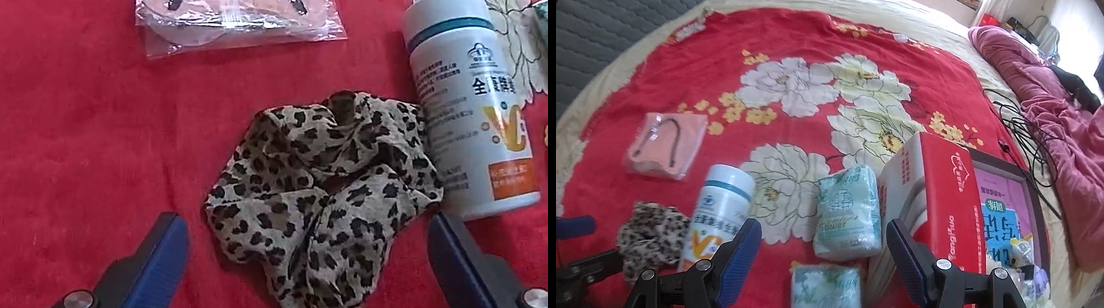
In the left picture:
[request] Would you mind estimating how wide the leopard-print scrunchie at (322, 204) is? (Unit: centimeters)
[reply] 7.6cm
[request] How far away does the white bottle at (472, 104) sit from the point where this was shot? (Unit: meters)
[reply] 0.169m
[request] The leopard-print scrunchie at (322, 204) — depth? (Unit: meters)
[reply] 0.157m
